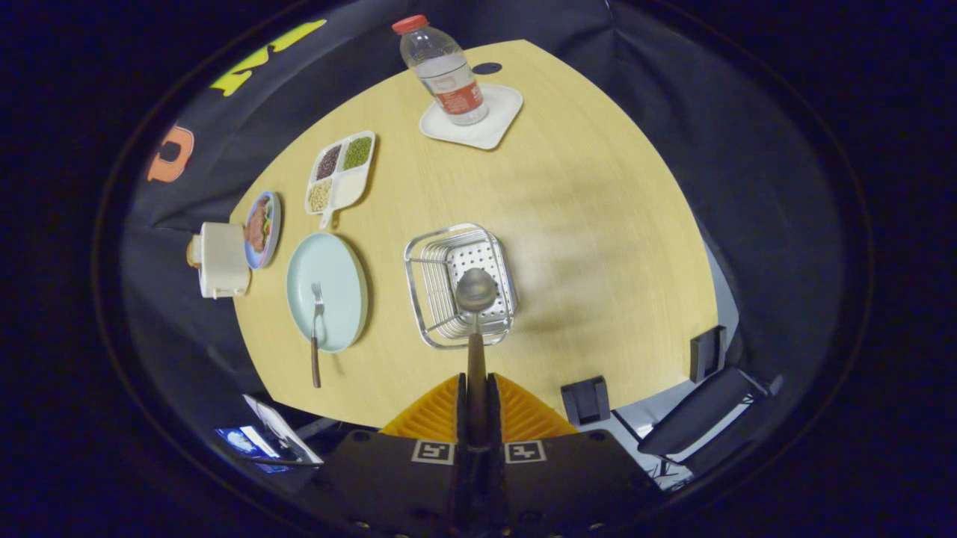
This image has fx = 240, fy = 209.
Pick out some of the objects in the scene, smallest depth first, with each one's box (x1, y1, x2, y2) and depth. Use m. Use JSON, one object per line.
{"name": "metal wire basket", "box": [404, 223, 517, 349], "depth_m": 0.260}
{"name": "white square plate", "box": [419, 84, 523, 150], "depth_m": 0.272}
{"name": "white divided tray", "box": [304, 131, 376, 229], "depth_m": 0.317}
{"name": "light blue plate", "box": [286, 233, 368, 353], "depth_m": 0.331}

